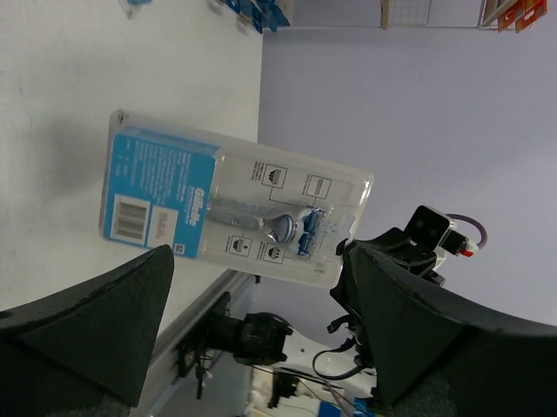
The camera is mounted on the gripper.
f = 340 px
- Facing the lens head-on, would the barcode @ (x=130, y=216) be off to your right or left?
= right
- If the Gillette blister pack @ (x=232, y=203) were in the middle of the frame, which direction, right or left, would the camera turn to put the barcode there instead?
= left
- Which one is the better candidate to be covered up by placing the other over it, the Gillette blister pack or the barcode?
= the barcode
